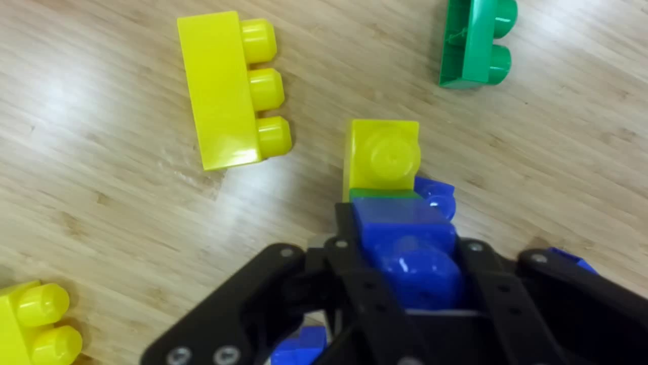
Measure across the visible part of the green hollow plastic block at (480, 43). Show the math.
Real size ~ 3.8 cm
Endpoints: (444, 40), (503, 46)
Size in the image = sqrt((503 - 444)**2 + (46 - 40)**2) = 59 px
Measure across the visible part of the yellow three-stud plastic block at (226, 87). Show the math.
Real size ~ 5.8 cm
Endpoints: (190, 94), (281, 79)
Size in the image = sqrt((281 - 190)**2 + (94 - 79)**2) = 92 px
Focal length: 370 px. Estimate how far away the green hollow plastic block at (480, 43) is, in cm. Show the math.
Distance from the camera = focal length * real size / size in the image = 370 * 3.8 / 59 = 23.8 cm
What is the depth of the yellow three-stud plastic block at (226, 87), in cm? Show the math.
Distance from the camera = focal length * real size / size in the image = 370 * 5.8 / 92 = 23.3 cm
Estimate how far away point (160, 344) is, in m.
0.081
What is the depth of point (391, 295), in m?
0.094
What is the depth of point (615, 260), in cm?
28.9
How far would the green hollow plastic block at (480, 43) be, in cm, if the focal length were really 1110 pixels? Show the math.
Distance from the camera = focal length * real size / size in the image = 1110 * 3.8 / 59 = 71.5 cm
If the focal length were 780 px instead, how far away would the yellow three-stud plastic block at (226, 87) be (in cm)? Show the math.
Distance from the camera = focal length * real size / size in the image = 780 * 5.8 / 92 = 49.2 cm
